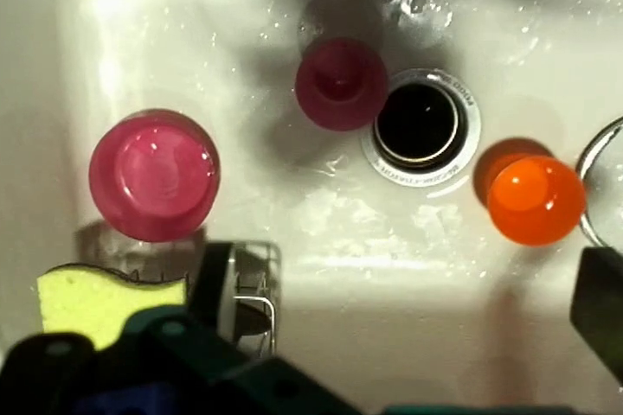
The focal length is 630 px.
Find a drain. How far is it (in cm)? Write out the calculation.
Position in the image: (426, 129)
Edge pixels: (400, 183), (451, 77)
Size in the image = √((451 - 400)² + (183 - 77)²) = 118 px
Real size ≈ 10.9 cm
Depth = focal length × real size / size in the image = 630 × 10.9 / 118 = 58.2 cm
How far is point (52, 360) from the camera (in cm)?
10.3
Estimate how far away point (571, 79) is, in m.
0.569
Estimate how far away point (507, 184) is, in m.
0.519
